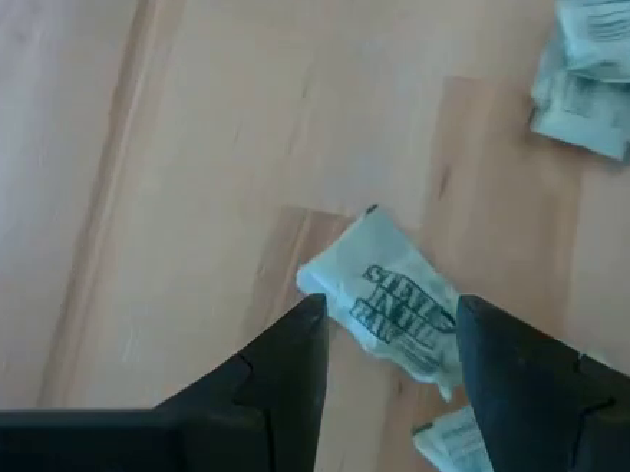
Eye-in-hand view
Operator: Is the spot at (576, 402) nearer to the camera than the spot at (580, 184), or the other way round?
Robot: The spot at (576, 402).
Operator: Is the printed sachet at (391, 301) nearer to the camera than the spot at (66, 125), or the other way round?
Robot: The printed sachet at (391, 301).
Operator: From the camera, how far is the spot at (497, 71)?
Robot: About 132 mm.
